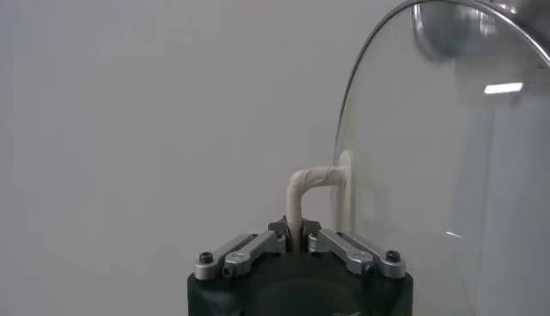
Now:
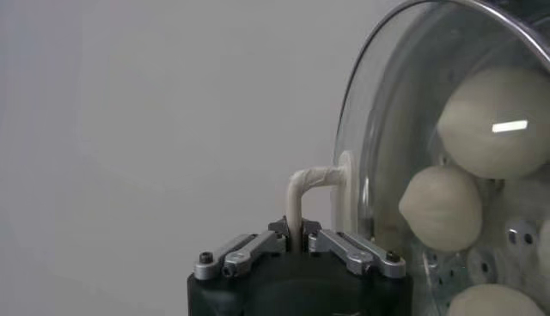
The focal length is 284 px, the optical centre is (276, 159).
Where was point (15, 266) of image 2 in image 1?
[92, 90]
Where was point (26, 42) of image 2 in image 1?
out of view
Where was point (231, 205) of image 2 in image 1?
[279, 29]
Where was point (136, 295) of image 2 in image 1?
[194, 116]
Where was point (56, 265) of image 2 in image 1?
[124, 88]
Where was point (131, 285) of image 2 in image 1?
[189, 106]
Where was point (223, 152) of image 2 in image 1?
out of view
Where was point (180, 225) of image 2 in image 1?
[232, 49]
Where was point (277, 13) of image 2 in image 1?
out of view
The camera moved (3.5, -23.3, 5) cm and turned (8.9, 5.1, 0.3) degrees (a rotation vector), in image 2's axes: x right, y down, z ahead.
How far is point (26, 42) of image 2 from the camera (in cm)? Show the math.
Same point in image 1: out of view, so can't triangulate
Depth by eye: about 47.0 cm
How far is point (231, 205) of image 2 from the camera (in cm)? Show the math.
Same point in image 1: (279, 29)
Lens distortion: small
With the camera's turn undone = (279, 29) rotated by (-8.9, -5.1, -0.3) degrees = (254, 79)
Parallax in y = 79 - 205 = -126 px
Pixels from centre = 79 - 159 = -80 px
Depth = (focal length * move down - pixels from centre * move ahead) / parallax = (284 * (-23.3) - (-80) * 5) / (-126) = (-6617.2 - (-400)) / (-126) = -6217.2 / (-126) = 49.3 cm
